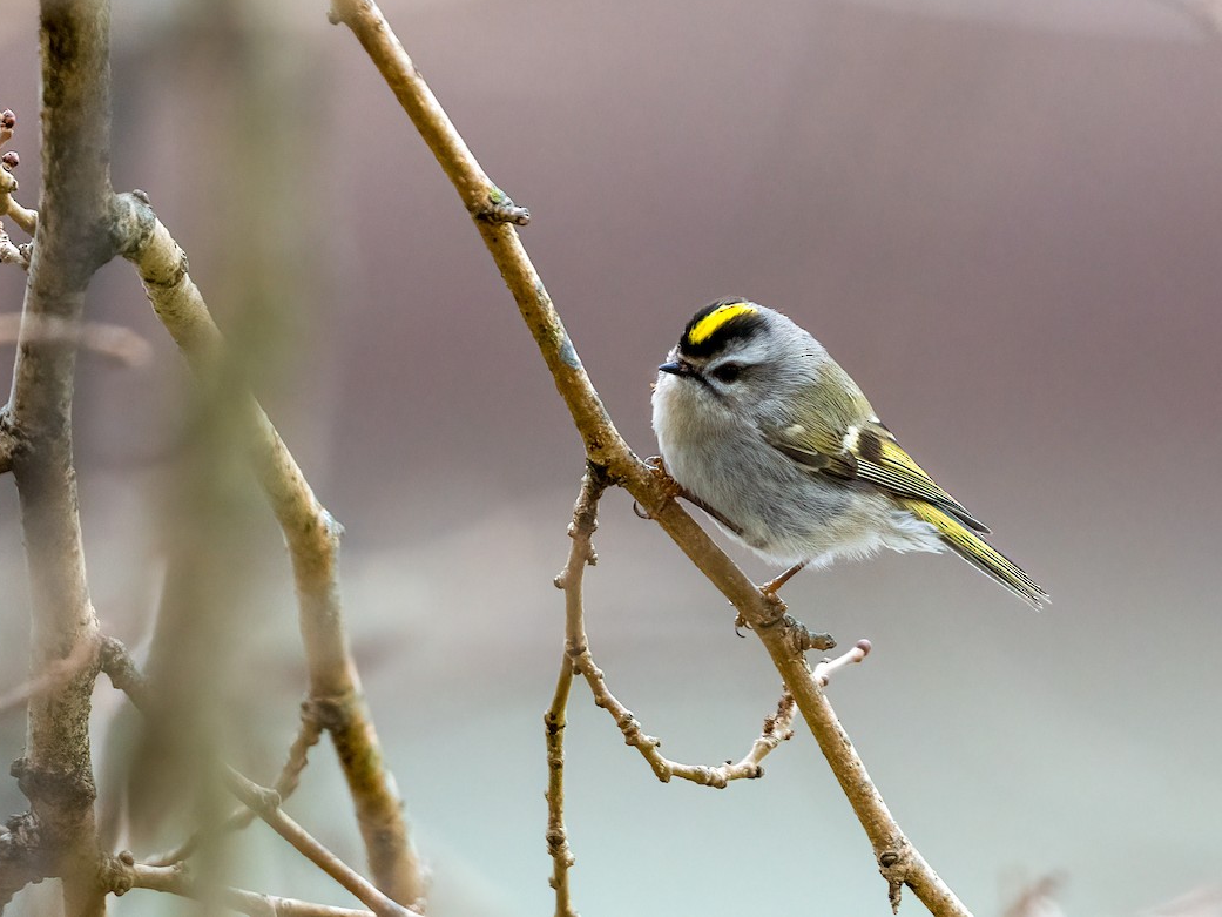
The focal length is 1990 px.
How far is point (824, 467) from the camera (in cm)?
45.1
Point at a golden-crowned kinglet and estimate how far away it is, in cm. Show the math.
Location: (799, 451)
Edges: (670, 357), (1039, 606)
Apparent size = √((1039 − 670)² + (606 − 357)²) = 445 px
Actual size ≈ 10.0 cm
Distance = focal length × actual size ÷ apparent size = 1990 × 10.0 ÷ 445 = 44.7 cm
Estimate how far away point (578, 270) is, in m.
0.596
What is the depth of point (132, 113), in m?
0.231
